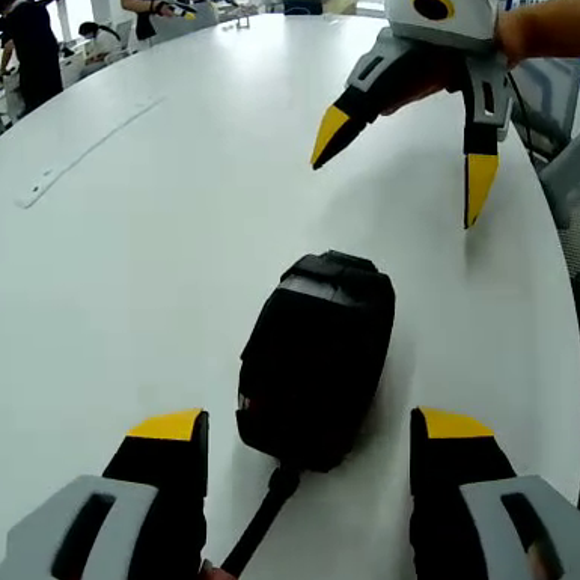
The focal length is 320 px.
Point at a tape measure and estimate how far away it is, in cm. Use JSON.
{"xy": [317, 353], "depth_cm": 9.3}
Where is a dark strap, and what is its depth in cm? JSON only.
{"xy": [262, 525], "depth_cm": 11.3}
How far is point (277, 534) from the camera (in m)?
0.11
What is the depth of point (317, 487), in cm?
13.1
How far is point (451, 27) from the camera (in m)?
0.15
